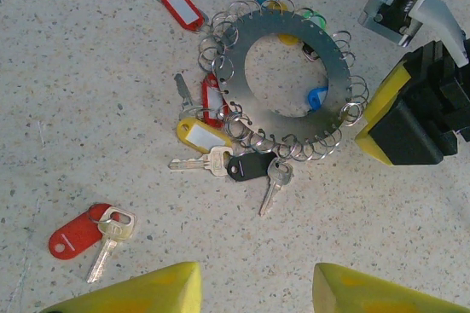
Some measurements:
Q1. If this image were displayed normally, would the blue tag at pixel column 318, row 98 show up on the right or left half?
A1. right

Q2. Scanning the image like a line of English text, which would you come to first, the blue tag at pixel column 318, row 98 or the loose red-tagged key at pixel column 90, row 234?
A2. the loose red-tagged key

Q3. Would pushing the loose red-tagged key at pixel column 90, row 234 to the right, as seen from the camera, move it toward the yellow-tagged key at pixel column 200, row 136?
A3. yes

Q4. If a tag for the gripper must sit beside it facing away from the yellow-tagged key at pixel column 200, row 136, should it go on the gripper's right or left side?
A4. right

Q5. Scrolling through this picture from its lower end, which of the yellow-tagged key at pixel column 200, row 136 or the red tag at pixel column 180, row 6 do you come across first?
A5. the yellow-tagged key

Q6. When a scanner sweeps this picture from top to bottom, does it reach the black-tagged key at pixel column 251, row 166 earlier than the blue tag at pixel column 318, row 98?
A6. no

